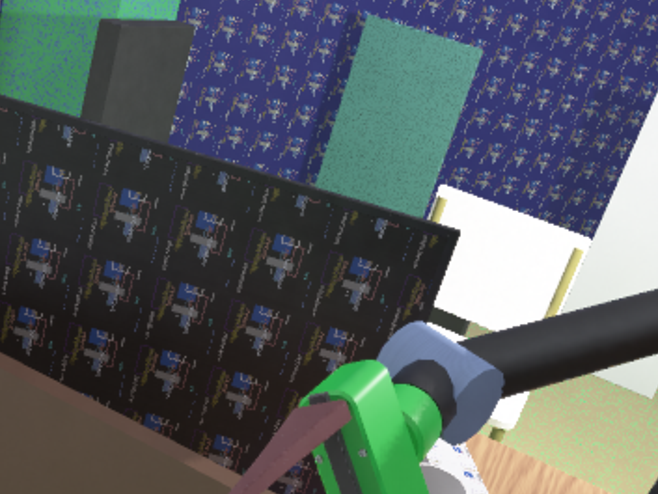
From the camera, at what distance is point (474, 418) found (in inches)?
26.15

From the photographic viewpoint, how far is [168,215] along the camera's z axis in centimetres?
81.6

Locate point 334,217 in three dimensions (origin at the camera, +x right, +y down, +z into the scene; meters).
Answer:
(0.004, -0.026, 0.811)

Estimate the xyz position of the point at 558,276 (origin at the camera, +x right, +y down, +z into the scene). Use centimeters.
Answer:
(60.4, 8.1, 249.9)

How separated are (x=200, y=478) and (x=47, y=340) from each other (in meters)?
0.271

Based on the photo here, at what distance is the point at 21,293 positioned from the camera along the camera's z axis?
0.847m

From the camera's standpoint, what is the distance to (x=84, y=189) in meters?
0.812

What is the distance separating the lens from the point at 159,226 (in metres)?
0.820

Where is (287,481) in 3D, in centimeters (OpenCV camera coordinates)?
(-4.1, 23.4, 89.8)

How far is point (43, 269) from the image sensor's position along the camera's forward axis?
32.99 inches

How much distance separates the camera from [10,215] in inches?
32.38

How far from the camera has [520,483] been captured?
1327mm

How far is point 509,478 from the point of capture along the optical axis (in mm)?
1332
